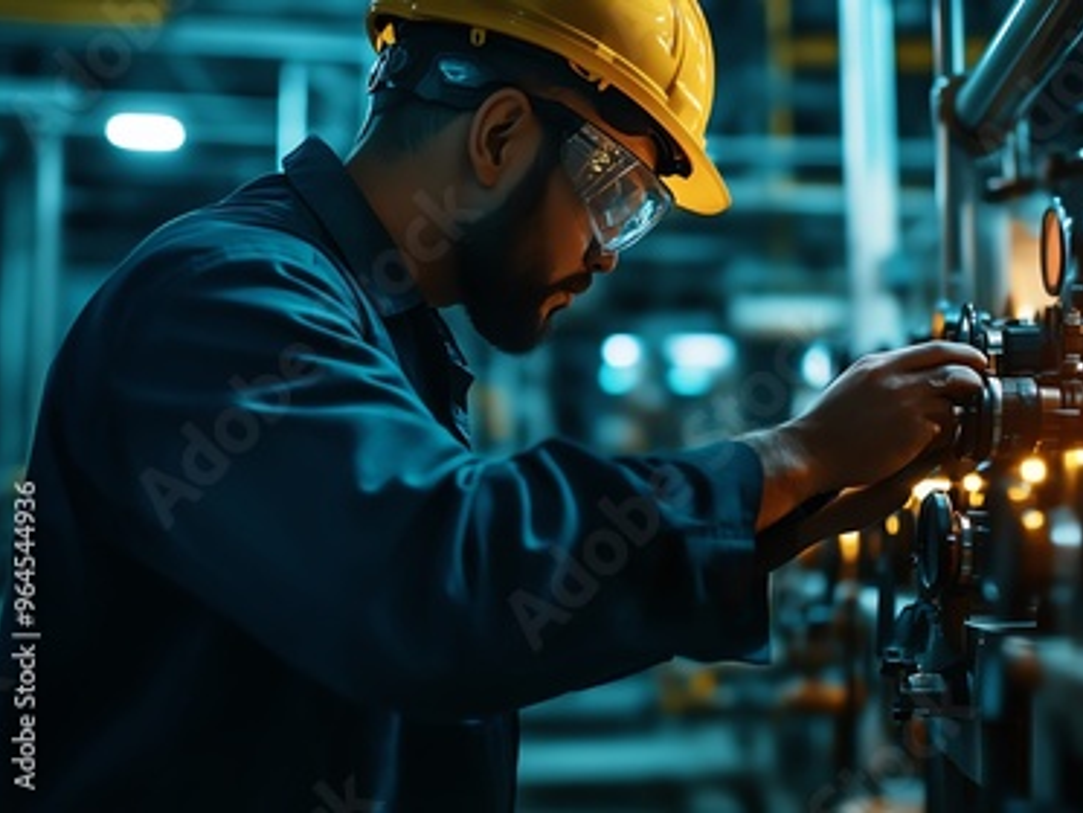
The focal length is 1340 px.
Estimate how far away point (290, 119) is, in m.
3.820
